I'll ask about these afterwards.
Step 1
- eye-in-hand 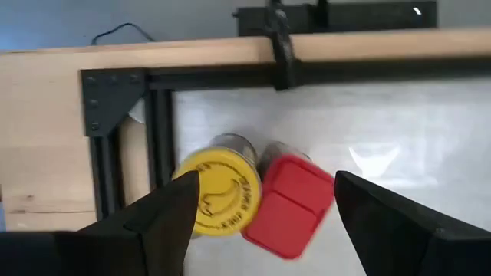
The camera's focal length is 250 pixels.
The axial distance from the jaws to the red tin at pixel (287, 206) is 44 millimetres.
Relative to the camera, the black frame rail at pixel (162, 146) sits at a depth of 235 millimetres.
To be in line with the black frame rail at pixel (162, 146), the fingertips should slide 91 millimetres to the left.
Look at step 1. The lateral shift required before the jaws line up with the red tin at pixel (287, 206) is 17 millimetres to the right.
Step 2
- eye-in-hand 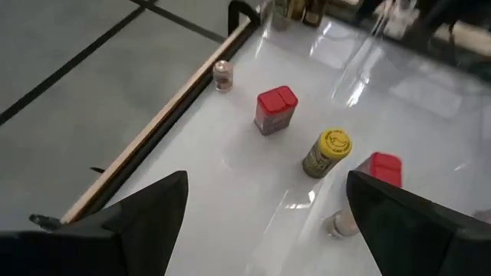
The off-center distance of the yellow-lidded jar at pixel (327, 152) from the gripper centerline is 110 millimetres to the right.
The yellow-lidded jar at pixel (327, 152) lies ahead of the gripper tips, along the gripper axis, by 249 millimetres.
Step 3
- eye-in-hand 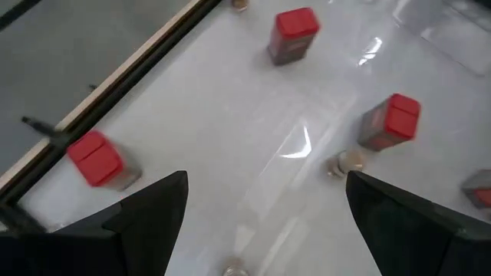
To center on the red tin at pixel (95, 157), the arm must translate left.
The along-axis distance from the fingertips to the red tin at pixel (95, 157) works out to 183 millimetres.
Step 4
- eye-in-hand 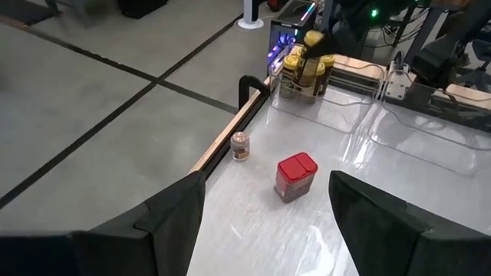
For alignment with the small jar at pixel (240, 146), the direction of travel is left.
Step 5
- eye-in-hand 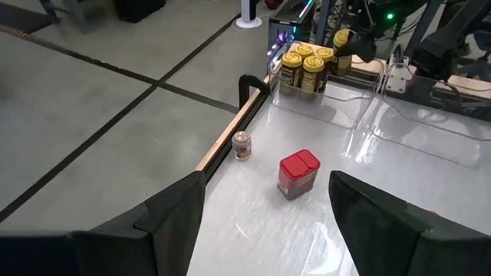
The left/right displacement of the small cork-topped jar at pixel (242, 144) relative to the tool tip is 22 millimetres to the left.
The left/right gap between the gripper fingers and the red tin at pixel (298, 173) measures 78 millimetres to the right.
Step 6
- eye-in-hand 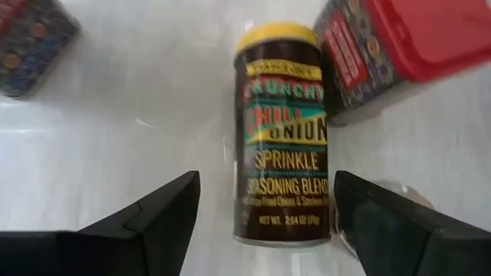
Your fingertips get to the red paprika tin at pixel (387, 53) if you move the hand 45 millimetres to the right, 54 millimetres up and 6 millimetres forward.
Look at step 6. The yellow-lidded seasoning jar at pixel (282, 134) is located 22 millimetres from the end effector's fingertips.
